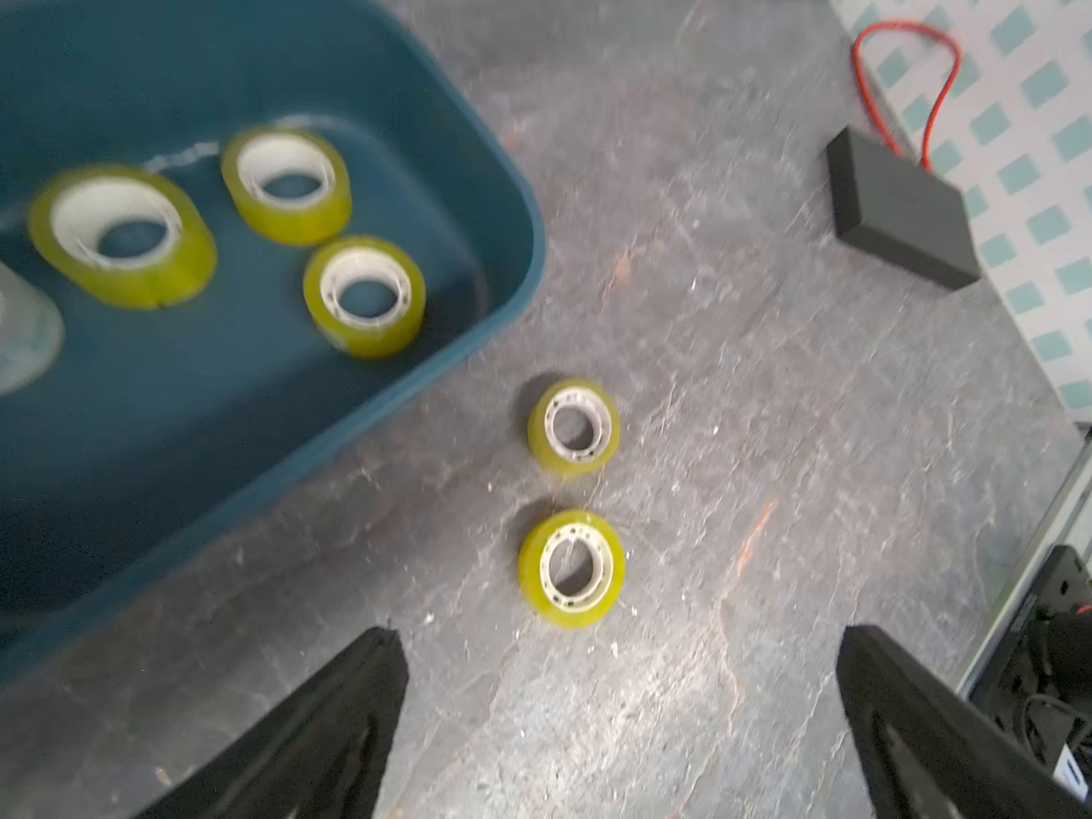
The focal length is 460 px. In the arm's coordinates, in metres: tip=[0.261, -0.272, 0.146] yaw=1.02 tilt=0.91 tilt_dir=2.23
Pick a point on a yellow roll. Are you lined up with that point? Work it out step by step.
Yellow roll: pixel (355, 260)
Going straight down, the gripper lands at: (496, 616)
Offset right in the picture ≈ -0.079 m
Offset up in the picture ≈ 0.143 m
Picture right, in the arm's axes = (cos(yaw), sin(yaw)) = (cos(1.02), sin(1.02)) = (0.523, 0.852)
Picture up, in the arm's axes = (-sin(yaw), cos(yaw)) = (-0.852, 0.523)
Move = offset right × picture right + offset up × picture up = -0.079 × (0.523, 0.852) + 0.143 × (-0.852, 0.523) = (-0.163, 0.007) m
Target = tip + move = (0.261, -0.272) + (-0.163, 0.007) = (0.098, -0.265) m
Distance to move = √((-0.163)² + 0.007²) = 0.163 m
Lined up (within 0.02 m)? 0.163 ≥ 0.02, so no
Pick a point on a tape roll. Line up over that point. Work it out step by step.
Tape roll: pixel (100, 197)
Going straight down, the gripper lands at: (496, 616)
Offset right in the picture ≈ -0.168 m
Offset up in the picture ≈ 0.145 m
Picture right, in the arm's axes = (cos(yaw), sin(yaw)) = (cos(1.02), sin(1.02)) = (0.523, 0.852)
Picture up, in the arm's axes = (-sin(yaw), cos(yaw)) = (-0.852, 0.523)
Move = offset right × picture right + offset up × picture up = -0.168 × (0.523, 0.852) + 0.145 × (-0.852, 0.523) = (-0.211, -0.067) m
Target = tip + move = (0.261, -0.272) + (-0.211, -0.067) = (0.050, -0.339) m
Distance to move = √((-0.211)² + (-0.067)²) = 0.221 m
Lined up before the move (within 0.02 m)? 0.221 ≥ 0.02, so no
